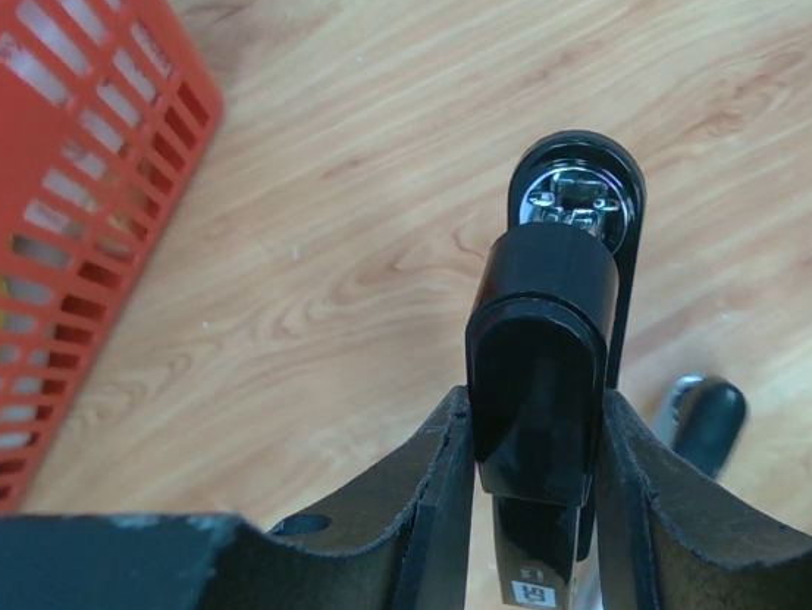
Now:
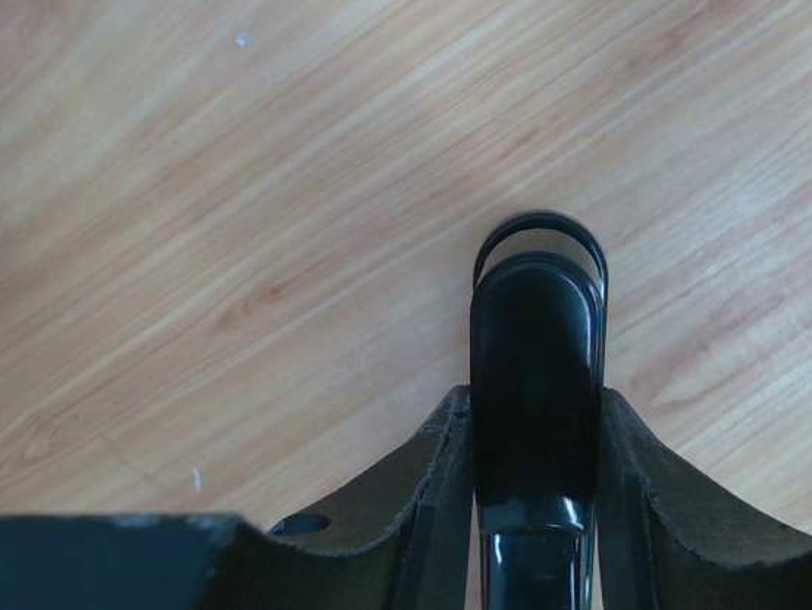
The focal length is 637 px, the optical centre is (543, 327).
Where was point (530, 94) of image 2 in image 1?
[482, 89]
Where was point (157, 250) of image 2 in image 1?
[302, 140]
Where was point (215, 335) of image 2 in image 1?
[320, 181]
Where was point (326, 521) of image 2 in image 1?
on the gripper
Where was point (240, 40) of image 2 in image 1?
[358, 58]
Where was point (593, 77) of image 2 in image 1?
[509, 84]
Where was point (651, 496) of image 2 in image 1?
on the gripper
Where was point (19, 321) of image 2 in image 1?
[226, 168]
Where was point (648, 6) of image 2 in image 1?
[534, 60]
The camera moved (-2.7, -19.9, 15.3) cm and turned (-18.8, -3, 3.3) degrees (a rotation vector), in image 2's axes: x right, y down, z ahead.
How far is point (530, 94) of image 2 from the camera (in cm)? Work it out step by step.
In image 1: (482, 89)
Lens distortion: small
Without the rotation = (482, 89) rotated by (18.8, 3, -3.3) degrees = (483, -188)
Parallax in y = -188 - 94 = -282 px
Pixels from centre = -188 - 327 = -515 px
Depth = (focal length * move down - pixels from centre * move ahead) / parallax = (637 * (-19.9) - (-515) * 15.3) / (-282) = (-12676.3 - (-7879.5)) / (-282) = -4796.8 / (-282) = 17.0 cm
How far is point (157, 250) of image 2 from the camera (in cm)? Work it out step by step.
In image 1: (302, 140)
Lens distortion: small
Without the rotation = (302, 140) rotated by (18.8, 3, -3.3) degrees = (285, -98)
Parallax in y = -98 - 250 = -348 px
Pixels from centre = -98 - 327 = -425 px
Depth = (focal length * move down - pixels from centre * move ahead) / parallax = (637 * (-19.9) - (-425) * 15.3) / (-348) = (-12676.3 - (-6502.5)) / (-348) = -6173.8 / (-348) = 17.7 cm
